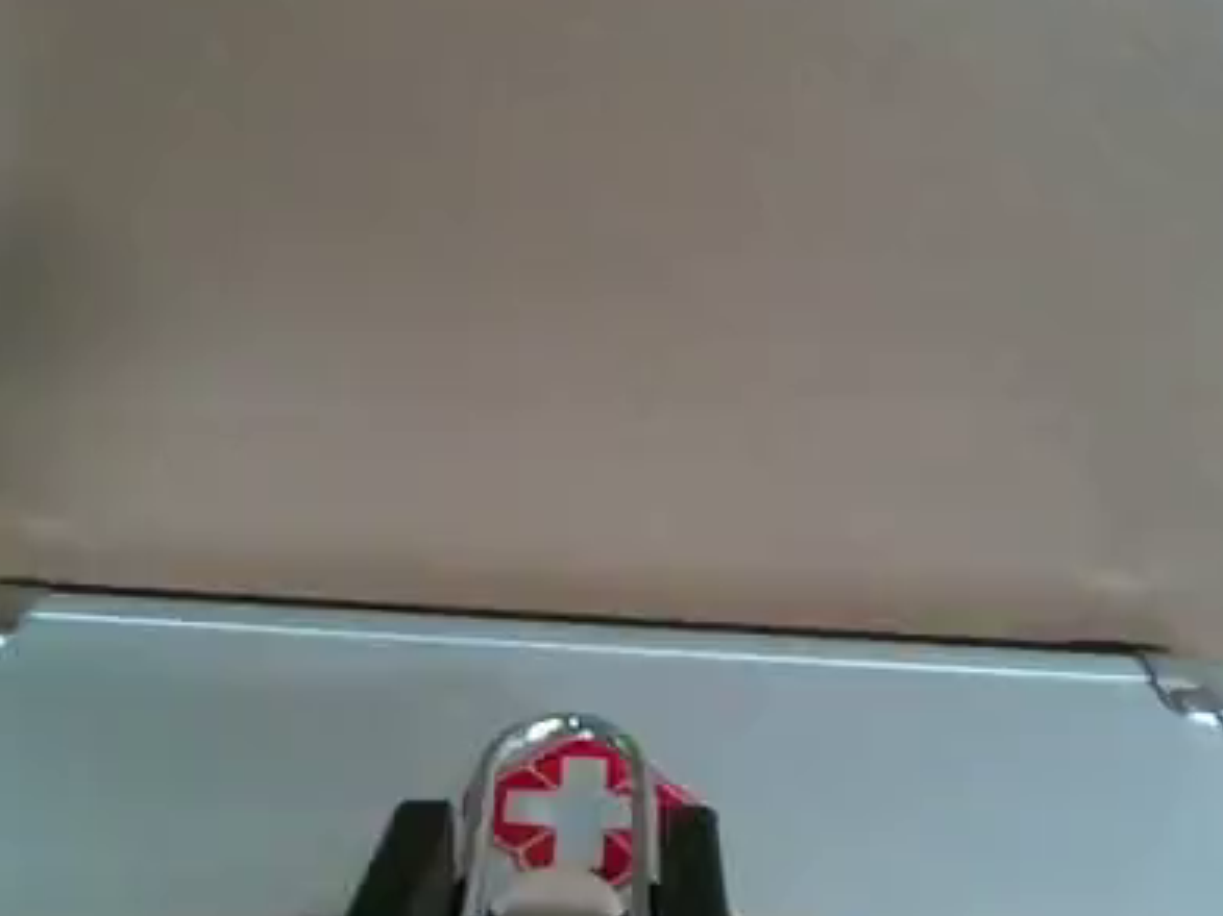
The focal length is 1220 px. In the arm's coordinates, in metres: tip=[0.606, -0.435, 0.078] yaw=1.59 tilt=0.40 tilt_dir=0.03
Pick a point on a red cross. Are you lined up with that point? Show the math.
Red cross: at (561, 814)
Spot straight below the gripper: (560, 870)
Error right in the image ≈ -0.001 m
Error up in the image ≈ -0.010 m (as if seen from straight overhead; perspective puts the point's pixel above the landing spot)
Image right, in the arm's axes = (cos(yaw), sin(yaw)) = (cos(1.59), sin(1.59)) = (-0.019, 1.000)
Image up, in the arm's axes = (-sin(yaw), cos(yaw)) = (-1.000, -0.019)
Move = error right · image right + error up · image up = -0.001 · (-0.019, 1.000) + (-0.010) · (-1.000, -0.019) = (0.010, -0.001) m
Goal = tip + move = (0.606, -0.435) + (0.010, -0.001) = (0.616, -0.436) m
Length of the move = √(0.010² + (-0.001)²) = 0.010 m
Lined up (within 0.02 m)? 0.010 < 0.02, so yes
